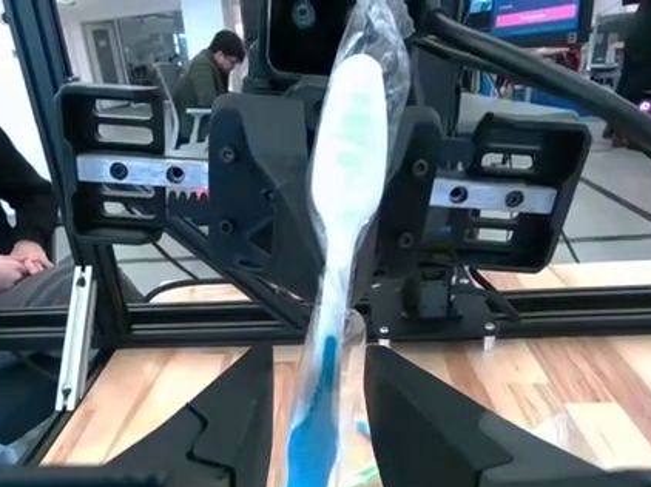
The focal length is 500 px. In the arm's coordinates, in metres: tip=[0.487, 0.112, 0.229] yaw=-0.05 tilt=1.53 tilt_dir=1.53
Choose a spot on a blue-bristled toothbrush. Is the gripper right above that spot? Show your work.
Blue-bristled toothbrush: pixel (352, 137)
Spot straight below the gripper: (319, 363)
Offset right in the image: about 0.011 m
Offset up in the image: about 0.008 m
Image right, in the arm's axes = (cos(yaw), sin(yaw)) = (cos(-0.05), sin(-0.05)) = (0.999, -0.050)
Image up, in the arm's axes = (-sin(yaw), cos(yaw)) = (0.050, 0.999)
Move = offset right * image right + offset up * image up = 0.011 * (0.999, -0.050) + 0.008 * (0.050, 0.999) = (0.011, 0.007) m
New position = tip + move = (0.487, 0.112) + (0.011, 0.007) = (0.498, 0.119) m
Length of the move = sqrt(0.011^2 + 0.007^2) = 0.013 m
Lined up (within 0.02 m)? 0.013 < 0.02, so yes
